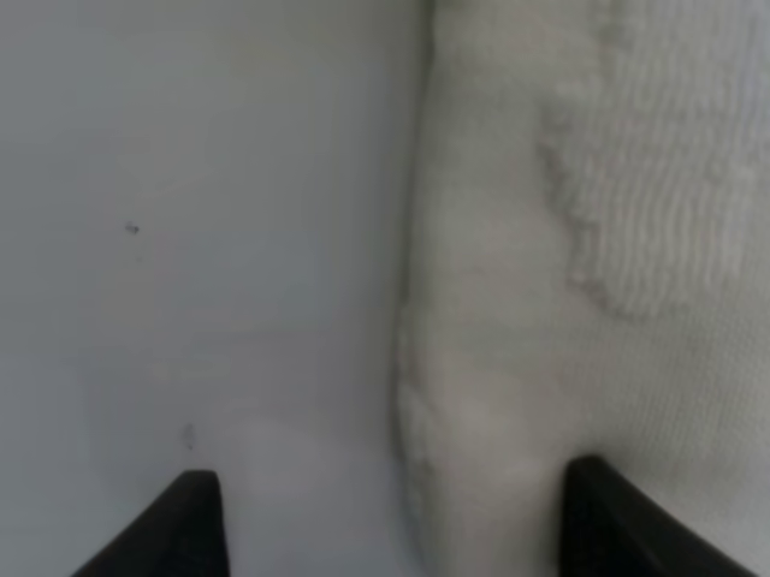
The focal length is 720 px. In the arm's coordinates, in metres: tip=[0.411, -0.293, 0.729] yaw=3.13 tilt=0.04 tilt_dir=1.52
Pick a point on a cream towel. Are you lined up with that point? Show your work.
Cream towel: pixel (578, 241)
Going straight down, the gripper lands at: (410, 479)
Offset right in the picture ≈ 0.023 m
Offset up in the picture ≈ 0.042 m
Picture right, in the arm's axes = (cos(yaw), sin(yaw)) = (cos(3.13), sin(3.13)) = (-1.000, 0.012)
Picture up, in the arm's axes = (-sin(yaw), cos(yaw)) = (-0.012, -1.000)
Move = offset right * picture right + offset up * picture up = 0.023 * (-1.000, 0.012) + 0.042 * (-0.012, -1.000) = (-0.024, -0.042) m
Goal = tip + move = (0.411, -0.293) + (-0.024, -0.042) = (0.387, -0.335) m
Length of the move = sqrt((-0.024)^2 + (-0.042)^2) = 0.048 m
Lined up (within 0.02 m)? 0.048 >= 0.02, so no
